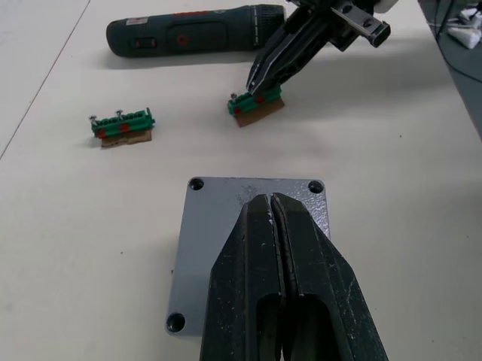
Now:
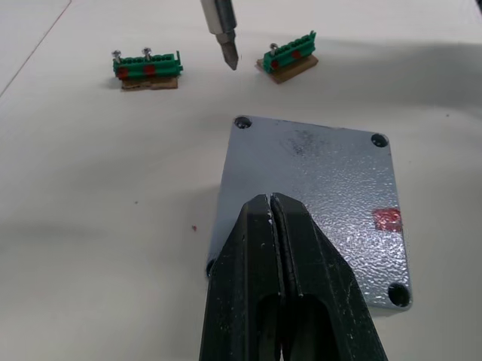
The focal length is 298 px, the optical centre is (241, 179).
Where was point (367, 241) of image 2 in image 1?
hidden
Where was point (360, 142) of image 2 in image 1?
[298, 190]
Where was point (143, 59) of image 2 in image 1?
[117, 119]
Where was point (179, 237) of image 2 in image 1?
[154, 284]
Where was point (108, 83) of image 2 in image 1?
[88, 143]
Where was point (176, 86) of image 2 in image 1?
[150, 139]
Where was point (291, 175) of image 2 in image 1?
hidden
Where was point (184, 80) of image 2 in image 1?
[157, 130]
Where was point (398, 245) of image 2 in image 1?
hidden
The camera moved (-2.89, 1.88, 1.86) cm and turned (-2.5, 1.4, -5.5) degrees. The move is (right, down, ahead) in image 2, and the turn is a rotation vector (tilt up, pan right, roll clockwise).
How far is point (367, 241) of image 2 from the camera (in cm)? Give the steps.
Match in image 1: hidden, so can't triangulate
Depth by eye ≈ 10.6 cm
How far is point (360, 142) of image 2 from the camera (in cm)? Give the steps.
Match in image 1: (298, 190)
Lens distortion: small
Corrected for the turn = (298, 190) rotated by (2.5, -1.4, 5.5) degrees = (290, 182)
Disparity in x = 290 - 360 = -70 px
Pixels from centre = 290 - 241 = 49 px
Depth = (focal length × move right - pixels from centre × move ahead) / disparity = (298 × (-2.89) - 49 × 1.86) / (-70) = (-861.22 - 91.14) / (-70) = -952.36 / (-70) = 13.6 cm
